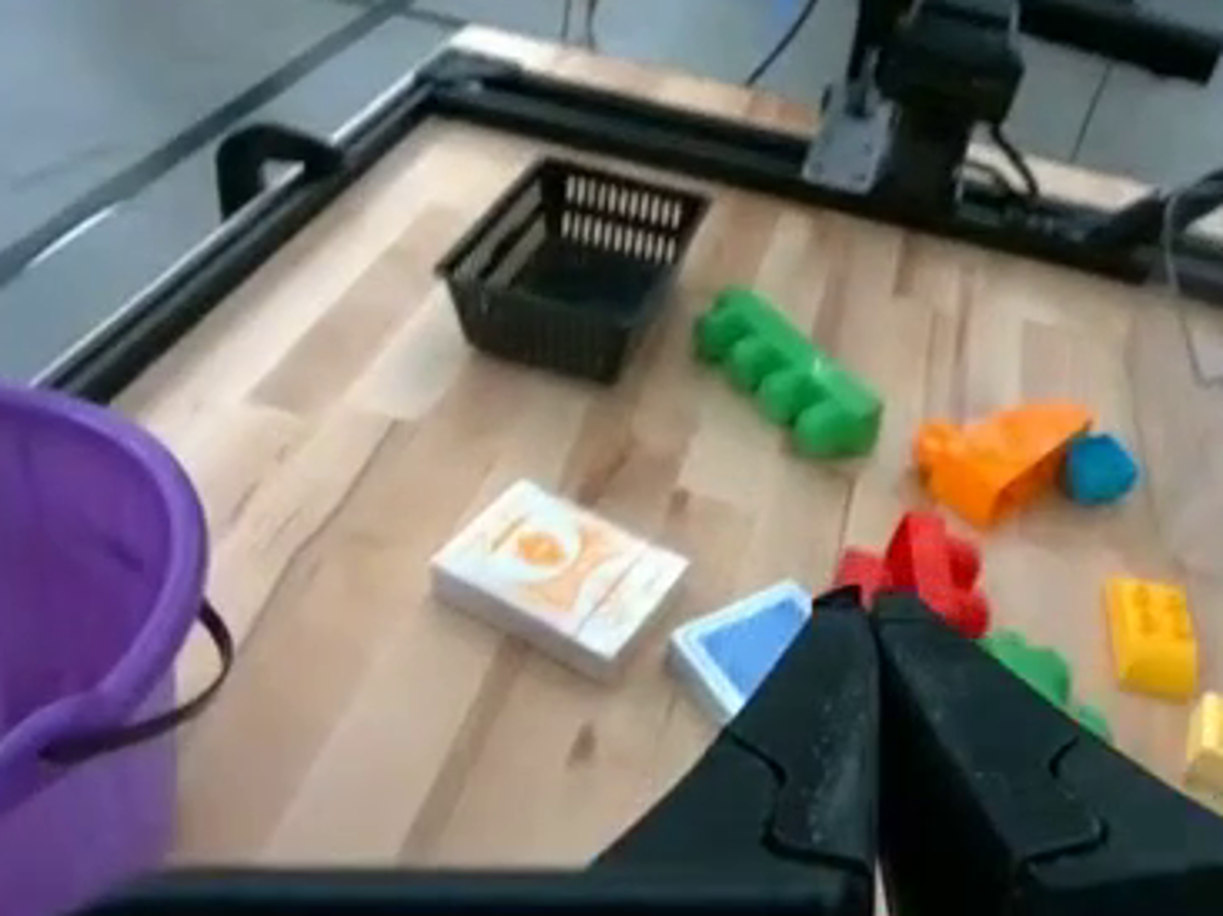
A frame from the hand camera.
Operator: Horizontally speaking, does the long green brick seen at (x=813, y=399) need to move left or right to be in the middle of the image?
Robot: Left.
Operator: Would the robot find the long green brick seen at (x=813, y=399) too wide for its fingers, which open to 80 mm? Write 1 for yes and 0 for no.
Robot: 0
